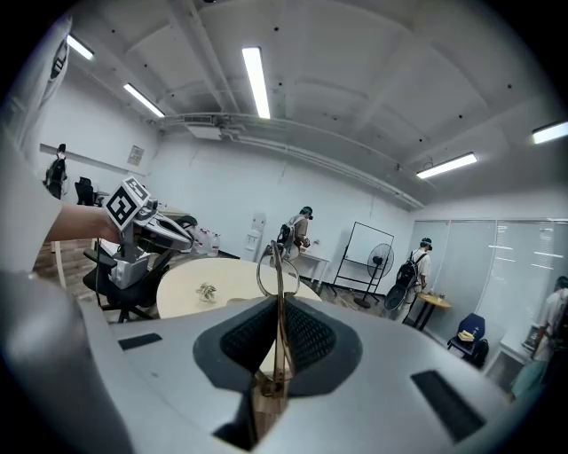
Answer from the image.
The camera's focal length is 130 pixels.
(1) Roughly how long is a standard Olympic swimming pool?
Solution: 50 metres
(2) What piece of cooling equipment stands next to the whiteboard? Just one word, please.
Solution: Fan
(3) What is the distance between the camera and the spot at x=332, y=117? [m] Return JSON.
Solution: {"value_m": 2.29}
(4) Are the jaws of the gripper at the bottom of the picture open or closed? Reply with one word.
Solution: Closed
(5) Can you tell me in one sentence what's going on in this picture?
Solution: In a white-walled room with strip lights on the ceiling, several people wearing backpacks and headgear stand near tables, while an arm on the left holds a device with a black-and-white square marker.
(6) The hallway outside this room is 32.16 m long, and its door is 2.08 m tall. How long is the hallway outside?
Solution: The hallway outside is 32.16 m long.
